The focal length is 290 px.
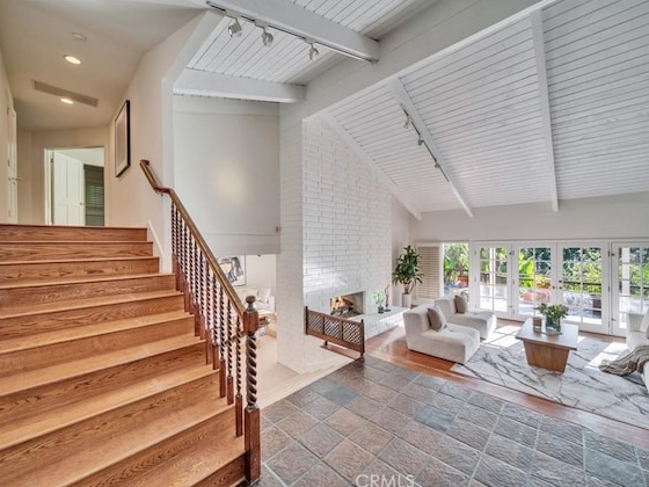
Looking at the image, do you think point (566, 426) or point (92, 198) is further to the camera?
point (92, 198)

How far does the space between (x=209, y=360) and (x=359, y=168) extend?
4.09m

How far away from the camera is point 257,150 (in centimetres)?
454

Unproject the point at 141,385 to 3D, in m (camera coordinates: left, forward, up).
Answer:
(1.19, 1.98, -0.93)

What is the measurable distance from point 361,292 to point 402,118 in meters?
3.13

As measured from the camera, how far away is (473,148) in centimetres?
439

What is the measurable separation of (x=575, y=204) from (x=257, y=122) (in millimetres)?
5883

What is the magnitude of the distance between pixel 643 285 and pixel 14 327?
794 centimetres

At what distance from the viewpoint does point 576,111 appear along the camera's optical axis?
11.1ft

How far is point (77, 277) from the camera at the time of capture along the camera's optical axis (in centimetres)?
250

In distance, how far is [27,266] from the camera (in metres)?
2.33

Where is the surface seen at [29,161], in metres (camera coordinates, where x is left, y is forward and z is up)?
(4.82, 5.06, 1.34)

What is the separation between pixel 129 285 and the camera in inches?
102

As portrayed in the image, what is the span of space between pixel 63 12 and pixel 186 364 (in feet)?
10.2

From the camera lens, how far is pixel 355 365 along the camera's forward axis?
11.5 ft

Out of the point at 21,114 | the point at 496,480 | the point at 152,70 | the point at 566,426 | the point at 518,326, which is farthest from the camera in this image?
the point at 518,326

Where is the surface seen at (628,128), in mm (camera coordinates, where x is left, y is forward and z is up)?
(-3864, 3445, 1461)

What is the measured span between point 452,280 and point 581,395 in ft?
13.3

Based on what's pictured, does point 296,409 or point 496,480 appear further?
point 296,409

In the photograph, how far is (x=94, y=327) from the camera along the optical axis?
7.15ft

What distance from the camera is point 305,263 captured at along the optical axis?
14.3ft

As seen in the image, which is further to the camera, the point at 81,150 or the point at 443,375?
the point at 81,150

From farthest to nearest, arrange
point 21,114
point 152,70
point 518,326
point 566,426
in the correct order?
point 518,326
point 21,114
point 152,70
point 566,426
